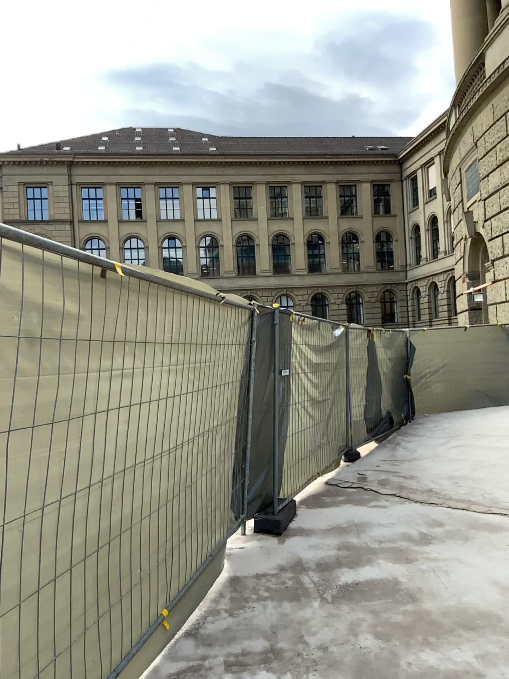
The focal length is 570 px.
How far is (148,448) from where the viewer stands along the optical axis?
286 cm

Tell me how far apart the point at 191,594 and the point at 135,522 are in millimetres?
1057

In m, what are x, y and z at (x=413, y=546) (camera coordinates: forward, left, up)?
(4.43, -1.24, -1.63)

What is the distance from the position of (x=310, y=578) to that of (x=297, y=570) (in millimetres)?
160

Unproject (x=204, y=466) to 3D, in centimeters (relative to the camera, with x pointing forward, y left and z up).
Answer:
(385, 35, -88)

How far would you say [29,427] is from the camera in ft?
6.27

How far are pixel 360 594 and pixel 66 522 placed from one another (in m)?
2.19

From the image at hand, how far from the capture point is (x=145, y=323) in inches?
108

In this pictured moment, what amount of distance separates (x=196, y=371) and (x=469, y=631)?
6.97 feet

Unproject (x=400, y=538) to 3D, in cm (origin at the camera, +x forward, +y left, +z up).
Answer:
(462, -118, -164)

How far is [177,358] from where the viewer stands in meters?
3.21

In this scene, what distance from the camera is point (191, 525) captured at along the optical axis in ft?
11.8

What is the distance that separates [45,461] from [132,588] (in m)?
1.09

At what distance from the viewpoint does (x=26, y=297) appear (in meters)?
1.92

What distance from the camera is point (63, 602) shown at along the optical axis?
7.02 feet

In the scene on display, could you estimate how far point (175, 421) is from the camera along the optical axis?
127 inches

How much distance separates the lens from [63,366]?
210cm
